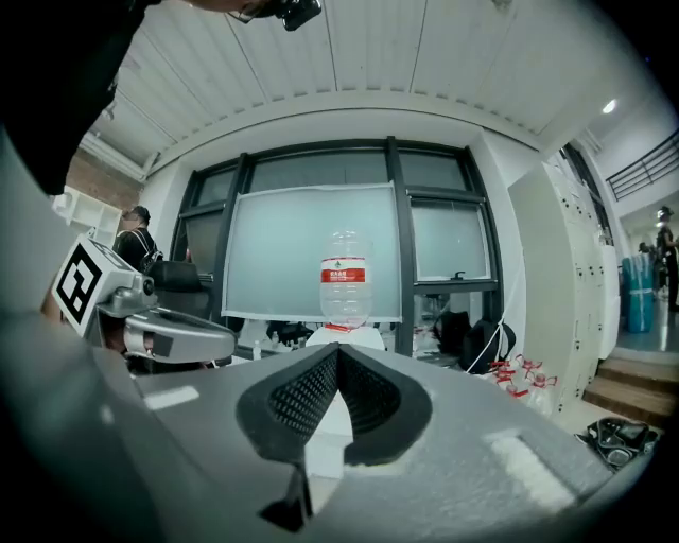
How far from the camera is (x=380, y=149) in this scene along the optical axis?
4.724 ft

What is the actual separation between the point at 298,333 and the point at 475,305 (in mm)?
1666

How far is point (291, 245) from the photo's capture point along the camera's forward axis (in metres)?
1.348

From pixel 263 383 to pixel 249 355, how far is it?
1.569 metres

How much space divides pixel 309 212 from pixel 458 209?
1390 mm

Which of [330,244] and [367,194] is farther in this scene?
[367,194]

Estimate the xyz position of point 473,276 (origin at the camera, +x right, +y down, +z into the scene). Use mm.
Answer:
(1166, 80, 1145)

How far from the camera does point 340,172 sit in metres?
1.474

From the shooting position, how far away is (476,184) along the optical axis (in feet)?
3.946

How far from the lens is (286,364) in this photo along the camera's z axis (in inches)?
2.68

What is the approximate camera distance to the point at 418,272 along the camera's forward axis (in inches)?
46.84

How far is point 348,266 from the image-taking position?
0.608 meters

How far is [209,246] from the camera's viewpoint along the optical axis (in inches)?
57.12

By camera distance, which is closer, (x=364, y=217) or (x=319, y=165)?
(x=364, y=217)

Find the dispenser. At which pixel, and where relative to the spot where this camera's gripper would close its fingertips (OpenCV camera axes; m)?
[347, 336], offset (0.041, 0.215, 0.480)

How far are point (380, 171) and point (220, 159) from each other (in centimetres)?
194.4

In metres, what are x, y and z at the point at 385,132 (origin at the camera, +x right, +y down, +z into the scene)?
(0.468, -1.344, 1.284)

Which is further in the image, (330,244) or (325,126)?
(325,126)
